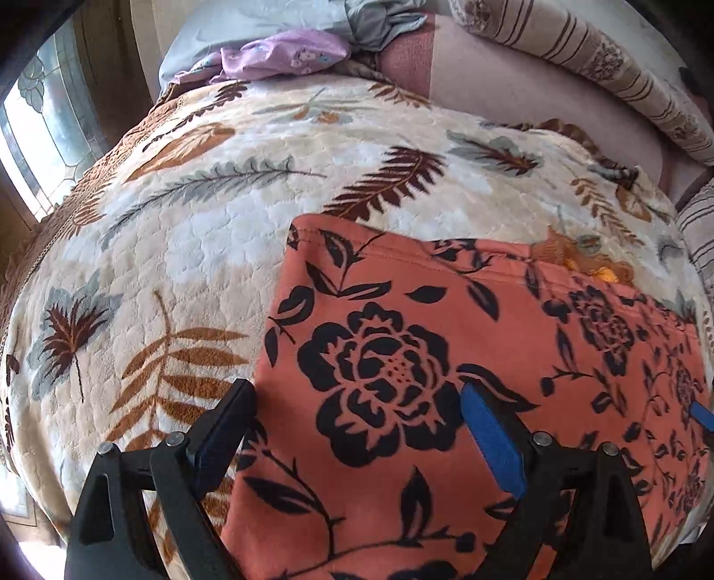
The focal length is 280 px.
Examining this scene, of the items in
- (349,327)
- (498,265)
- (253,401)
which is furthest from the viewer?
(498,265)

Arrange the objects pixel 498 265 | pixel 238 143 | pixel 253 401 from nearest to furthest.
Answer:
pixel 253 401, pixel 498 265, pixel 238 143

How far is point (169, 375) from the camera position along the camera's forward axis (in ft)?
0.43

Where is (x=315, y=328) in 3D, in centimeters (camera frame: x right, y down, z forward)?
(-1.9, 1.1, 13.2)

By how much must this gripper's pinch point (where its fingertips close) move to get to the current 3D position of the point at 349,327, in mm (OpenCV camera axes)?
(-3, -25, 2)

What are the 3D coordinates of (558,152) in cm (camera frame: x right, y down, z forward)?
(34.9, -26.6, 31.9)

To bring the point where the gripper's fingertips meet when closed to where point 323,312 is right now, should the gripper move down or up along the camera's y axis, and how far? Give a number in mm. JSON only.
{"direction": "up", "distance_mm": 32}

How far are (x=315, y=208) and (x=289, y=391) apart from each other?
0.493 ft

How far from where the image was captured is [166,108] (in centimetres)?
35.0

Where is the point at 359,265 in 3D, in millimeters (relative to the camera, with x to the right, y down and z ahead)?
(2, -23, 152)

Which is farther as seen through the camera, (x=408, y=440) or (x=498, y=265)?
(x=498, y=265)

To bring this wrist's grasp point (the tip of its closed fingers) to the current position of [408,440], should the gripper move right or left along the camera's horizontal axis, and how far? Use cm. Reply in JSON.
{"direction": "right", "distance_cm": 2.2}

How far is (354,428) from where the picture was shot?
0.11 m

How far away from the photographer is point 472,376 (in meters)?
0.12

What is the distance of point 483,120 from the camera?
1.166 feet

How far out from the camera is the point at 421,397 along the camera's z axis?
115mm

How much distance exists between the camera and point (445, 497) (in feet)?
0.30

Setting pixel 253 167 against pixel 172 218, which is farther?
pixel 253 167

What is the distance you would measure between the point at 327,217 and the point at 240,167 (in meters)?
0.16

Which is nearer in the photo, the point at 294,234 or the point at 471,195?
the point at 294,234

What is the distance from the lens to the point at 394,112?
323 mm

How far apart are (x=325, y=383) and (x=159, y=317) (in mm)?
127

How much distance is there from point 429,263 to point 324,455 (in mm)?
120

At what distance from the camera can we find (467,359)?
0.13m

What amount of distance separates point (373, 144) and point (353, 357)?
0.24 metres

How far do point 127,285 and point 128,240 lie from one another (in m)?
0.06

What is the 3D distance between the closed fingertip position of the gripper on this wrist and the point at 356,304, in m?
0.04
